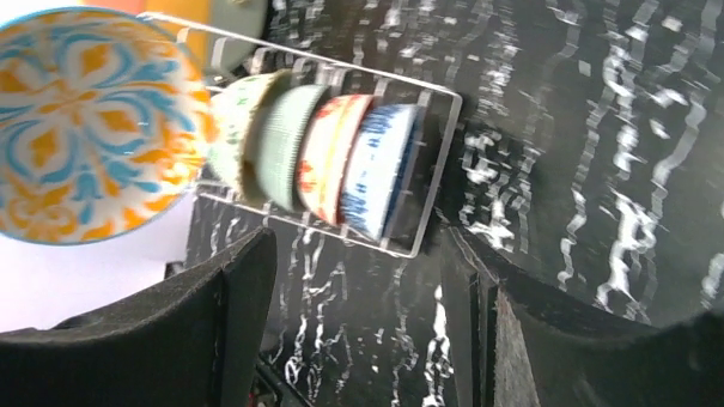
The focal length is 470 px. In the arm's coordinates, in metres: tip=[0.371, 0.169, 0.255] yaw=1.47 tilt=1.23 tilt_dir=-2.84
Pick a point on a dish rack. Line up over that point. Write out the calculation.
Dish rack: at (439, 104)
Going straight down, the gripper lands at: (630, 247)
Gap right in the image: about -0.152 m
Gap up in the image: about 0.133 m
Image right, in the arm's axes = (cos(yaw), sin(yaw)) = (cos(1.47), sin(1.47)) = (0.101, 0.995)
Image up, in the arm's axes = (-sin(yaw), cos(yaw)) = (-0.995, 0.101)
Move = gap right * image right + gap up * image up = -0.152 * (0.101, 0.995) + 0.133 * (-0.995, 0.101) = (-0.148, -0.138) m
New position = tip + move = (0.371, 0.169) + (-0.148, -0.138) = (0.223, 0.031) m
Distance to move = sqrt((-0.148)^2 + (-0.138)^2) = 0.202 m
Lined up to begin with (within 0.02 m)? 0.202 >= 0.02, so no
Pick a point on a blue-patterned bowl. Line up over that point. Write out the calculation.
Blue-patterned bowl: at (381, 152)
Going straight down, the gripper lands at: (630, 247)
Gap right in the image: about -0.124 m
Gap up in the image: about 0.068 m
Image right, in the arm's axes = (cos(yaw), sin(yaw)) = (cos(1.47), sin(1.47)) = (0.101, 0.995)
Image up, in the arm's axes = (-sin(yaw), cos(yaw)) = (-0.995, 0.101)
Move = gap right * image right + gap up * image up = -0.124 * (0.101, 0.995) + 0.068 * (-0.995, 0.101) = (-0.080, -0.117) m
New position = tip + move = (0.371, 0.169) + (-0.080, -0.117) = (0.291, 0.052) m
Distance to move = sqrt((-0.080)^2 + (-0.117)^2) = 0.142 m
Lined up to begin with (within 0.02 m)? 0.142 >= 0.02, so no
